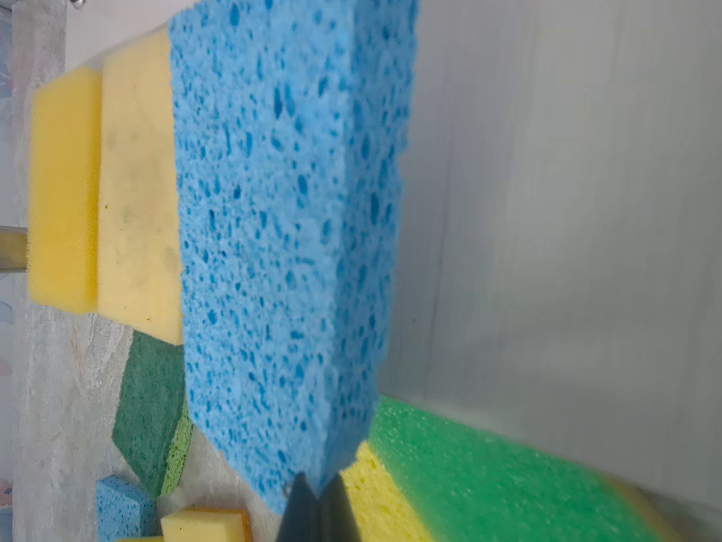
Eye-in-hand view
[request] How far into the scene is the point at [323, 380], counting from the camera?
[reply] 3.1 inches
[request] What is the distance between the camera and the point at [686, 201]?
[reply] 3.6 inches
[request] Find the depth of the point at [508, 480].
[reply] 6.0 inches
[request] Do you think the point at [128, 122] or the point at [708, 25] is closer to the camera?
[reply] the point at [708, 25]
[request] How far away does the point at [152, 373] sit from the point where this was shot?
[reply] 10.7 inches
[request] How far off is the point at [682, 249] from whoever took this picture?
[reply] 3.6 inches
[request] Report the point-to-point distance between the point at [508, 480] and the point at [686, 201].
[reply] 4.2 inches
